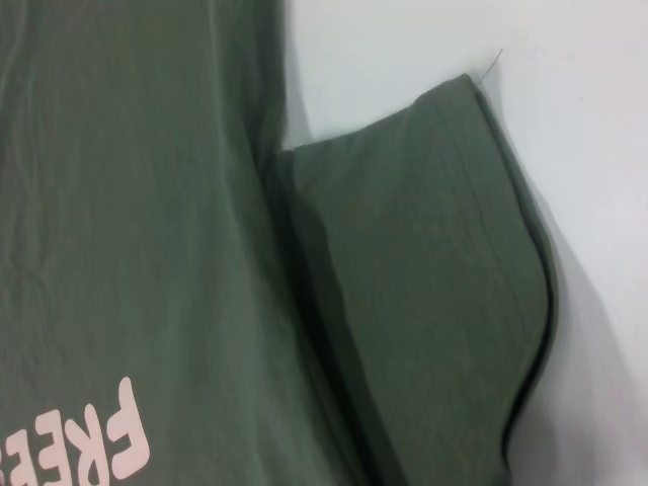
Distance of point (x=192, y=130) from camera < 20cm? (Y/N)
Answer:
N
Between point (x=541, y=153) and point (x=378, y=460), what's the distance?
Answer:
approximately 12.2cm
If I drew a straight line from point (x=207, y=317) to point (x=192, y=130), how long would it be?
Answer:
approximately 9.1cm
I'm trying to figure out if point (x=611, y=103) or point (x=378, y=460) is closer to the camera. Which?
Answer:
point (x=611, y=103)
